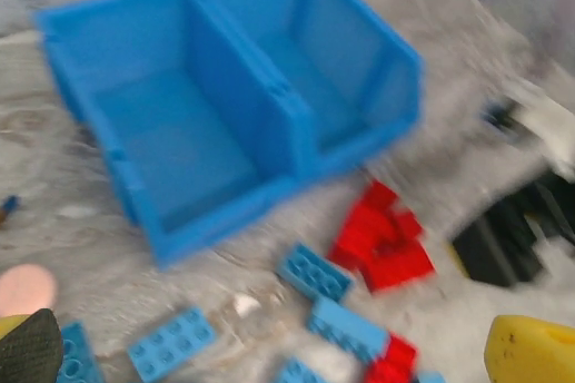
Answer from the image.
Across the image, toward the pink disc, which way does the bin at (246, 87) need to go? Left or right?
1) left 2) right
1)
Using the pink disc as the anchor, which vertical direction in the image is the bin at (246, 87)? Select up or down.
1) down 2) up
2)
